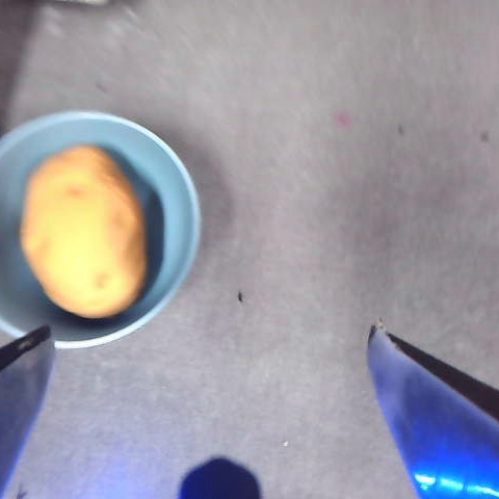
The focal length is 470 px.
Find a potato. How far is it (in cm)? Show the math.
Location: (82, 220)
Edge pixels: (50, 156), (119, 312)
Apparent span = √((119 - 50)² + (312 - 156)²) = 171 px
True span ≈ 9.2 cm
Distance from the camera = focal length · true span / apparent span = 470 · 9.2 / 171 = 25.3 cm
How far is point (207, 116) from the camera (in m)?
0.305
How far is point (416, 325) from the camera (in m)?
0.274
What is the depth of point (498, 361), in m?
0.270
